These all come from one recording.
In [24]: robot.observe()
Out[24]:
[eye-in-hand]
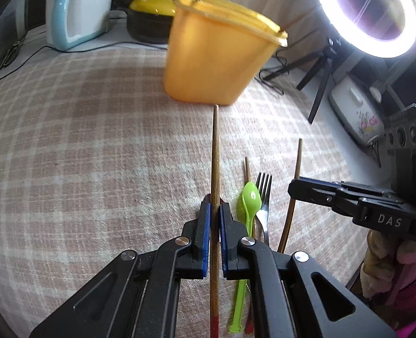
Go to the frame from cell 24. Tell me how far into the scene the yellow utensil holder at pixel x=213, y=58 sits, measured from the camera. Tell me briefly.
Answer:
It's 16.4 cm away.
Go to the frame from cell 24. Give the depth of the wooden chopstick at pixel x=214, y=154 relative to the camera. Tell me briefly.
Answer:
It's roughly 13.8 cm from the lens.
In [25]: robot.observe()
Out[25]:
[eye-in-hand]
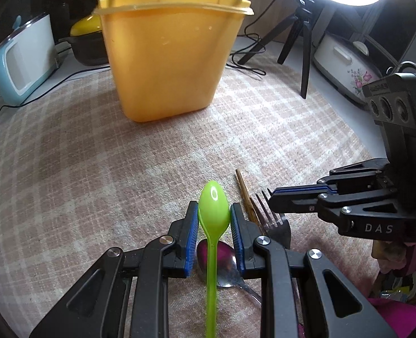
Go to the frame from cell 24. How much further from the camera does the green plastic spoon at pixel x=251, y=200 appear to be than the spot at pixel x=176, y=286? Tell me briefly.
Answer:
My estimate is 12.5 cm.
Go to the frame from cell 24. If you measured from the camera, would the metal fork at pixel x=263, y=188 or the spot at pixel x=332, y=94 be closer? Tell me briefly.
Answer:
The metal fork at pixel x=263, y=188 is the nearer one.
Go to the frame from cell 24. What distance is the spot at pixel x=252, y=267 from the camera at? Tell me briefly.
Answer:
The spot at pixel x=252, y=267 sits about 6.4 cm away.
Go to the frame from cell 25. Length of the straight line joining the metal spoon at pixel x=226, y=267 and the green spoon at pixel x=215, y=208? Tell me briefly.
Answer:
Approximately 5.4 cm.
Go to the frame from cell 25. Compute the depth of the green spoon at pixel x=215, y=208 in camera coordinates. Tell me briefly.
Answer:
Roughly 11.2 cm from the viewpoint.
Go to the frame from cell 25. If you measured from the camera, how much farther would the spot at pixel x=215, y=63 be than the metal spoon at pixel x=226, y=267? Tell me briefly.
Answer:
The gap is 2.6 cm.
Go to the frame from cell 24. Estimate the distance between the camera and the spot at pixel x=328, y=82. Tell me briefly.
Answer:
Around 66.6 cm.
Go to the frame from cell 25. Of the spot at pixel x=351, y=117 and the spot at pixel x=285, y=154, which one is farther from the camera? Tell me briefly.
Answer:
The spot at pixel x=351, y=117 is the farther one.
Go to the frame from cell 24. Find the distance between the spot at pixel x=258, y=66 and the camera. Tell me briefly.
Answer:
It's roughly 18.5 cm from the lens.
